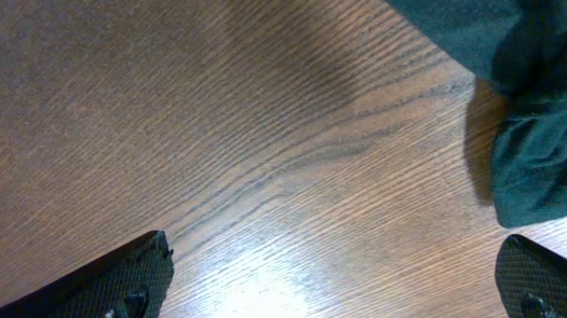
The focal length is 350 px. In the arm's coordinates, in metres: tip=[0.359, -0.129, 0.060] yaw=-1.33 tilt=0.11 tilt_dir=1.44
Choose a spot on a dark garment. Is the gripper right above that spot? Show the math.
Dark garment: pixel (549, 5)
Spot straight below the gripper: (350, 142)
Gap right in the image ≈ 0.064 m
Gap up in the image ≈ 0.062 m
Image right, in the arm's axes = (cos(yaw), sin(yaw)) = (cos(-1.33), sin(-1.33)) = (0.238, -0.971)
Image up, in the arm's axes = (-sin(yaw), cos(yaw)) = (0.971, 0.238)
Move = gap right × image right + gap up × image up = 0.064 × (0.238, -0.971) + 0.062 × (0.971, 0.238) = (0.075, -0.047) m
Target = tip + move = (0.359, -0.129) + (0.075, -0.047) = (0.434, -0.176) m
Distance to move = √(0.075² + (-0.047)²) = 0.089 m
Lined up (within 0.02 m)? 0.089 ≥ 0.02, so no
